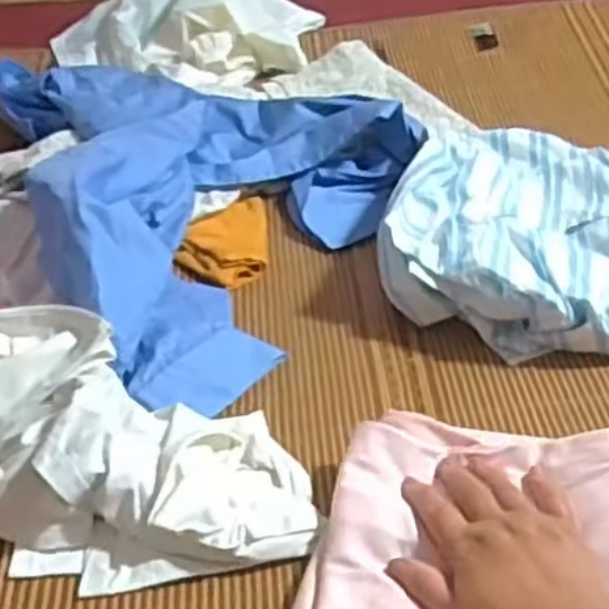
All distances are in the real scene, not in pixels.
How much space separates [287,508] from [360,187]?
1.493 ft

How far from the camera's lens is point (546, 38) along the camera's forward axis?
4.027ft

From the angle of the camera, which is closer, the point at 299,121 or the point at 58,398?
the point at 58,398

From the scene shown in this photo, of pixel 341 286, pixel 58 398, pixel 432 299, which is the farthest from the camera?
pixel 341 286

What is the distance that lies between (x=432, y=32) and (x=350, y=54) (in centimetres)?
16.0

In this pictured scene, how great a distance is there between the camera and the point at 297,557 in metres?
0.586

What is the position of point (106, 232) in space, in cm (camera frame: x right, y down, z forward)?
(-15.9, -5.8, 77.4)

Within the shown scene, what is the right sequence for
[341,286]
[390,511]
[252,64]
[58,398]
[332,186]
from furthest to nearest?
[252,64] > [332,186] > [341,286] > [58,398] > [390,511]

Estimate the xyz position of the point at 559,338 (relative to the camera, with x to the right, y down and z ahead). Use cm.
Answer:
(21.0, 2.8, 72.3)

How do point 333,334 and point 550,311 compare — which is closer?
point 550,311

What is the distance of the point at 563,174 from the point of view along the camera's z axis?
90.8cm

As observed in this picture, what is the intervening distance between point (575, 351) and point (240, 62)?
0.655 metres

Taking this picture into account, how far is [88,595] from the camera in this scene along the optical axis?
0.579 metres

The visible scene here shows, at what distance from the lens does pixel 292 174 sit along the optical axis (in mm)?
963

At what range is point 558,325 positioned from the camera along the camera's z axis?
2.303 feet

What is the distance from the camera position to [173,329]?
755mm

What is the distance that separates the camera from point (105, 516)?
0.601 m

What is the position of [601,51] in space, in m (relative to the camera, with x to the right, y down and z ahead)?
(0.404, -0.343, 1.203)

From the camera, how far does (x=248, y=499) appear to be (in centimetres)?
61.4

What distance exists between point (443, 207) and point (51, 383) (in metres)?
0.360

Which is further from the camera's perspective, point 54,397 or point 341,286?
point 341,286

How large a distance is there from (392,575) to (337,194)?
50.4 centimetres

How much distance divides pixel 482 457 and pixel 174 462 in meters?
0.211
